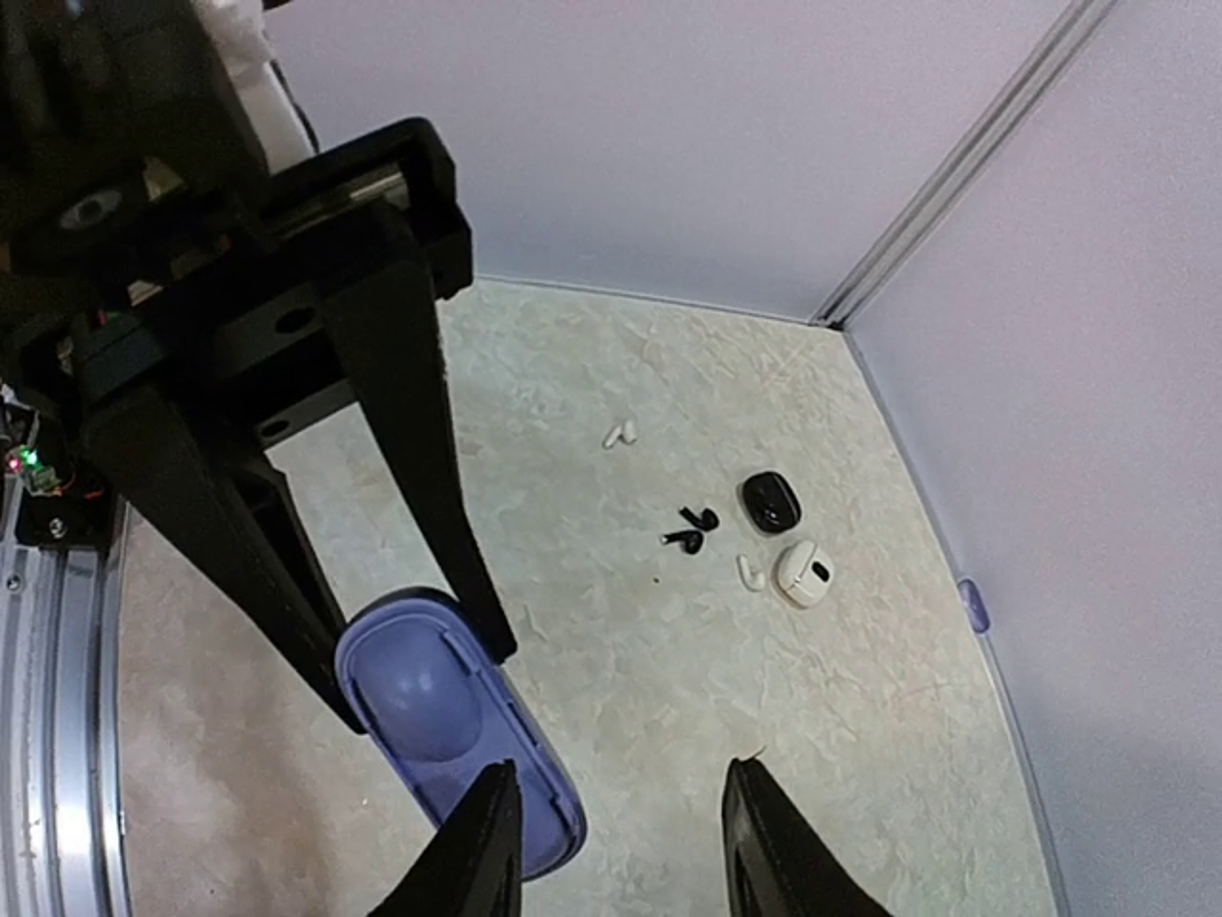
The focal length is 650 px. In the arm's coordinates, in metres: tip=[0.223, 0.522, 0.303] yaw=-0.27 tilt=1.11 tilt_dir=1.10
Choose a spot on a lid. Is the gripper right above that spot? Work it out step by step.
Lid: pixel (440, 707)
Where the gripper would land: (580, 804)
Offset right in the image ≈ -0.029 m
Offset up in the image ≈ 0.014 m
Image right, in the arm's axes = (cos(yaw), sin(yaw)) = (cos(-0.27), sin(-0.27)) = (0.964, -0.267)
Image up, in the arm's axes = (-sin(yaw), cos(yaw)) = (0.267, 0.964)
Move = offset right · image right + offset up · image up = -0.029 · (0.964, -0.267) + 0.014 · (0.267, 0.964) = (-0.024, 0.021) m
Goal = tip + move = (0.223, 0.522) + (-0.024, 0.021) = (0.199, 0.543) m
Length of the move = √((-0.024)² + 0.021²) = 0.032 m
Lined up (within 0.02 m)? 0.032 ≥ 0.02, so no
